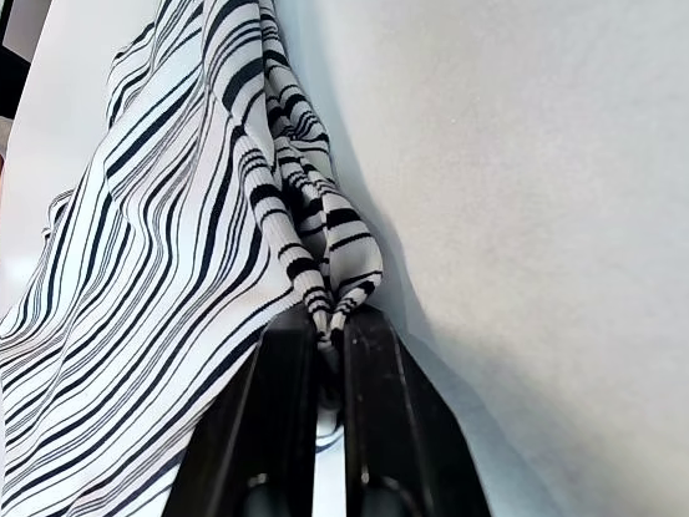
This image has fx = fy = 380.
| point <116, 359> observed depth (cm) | 16.5 |
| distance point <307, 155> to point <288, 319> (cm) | 5.8 |
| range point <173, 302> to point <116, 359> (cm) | 5.1 |
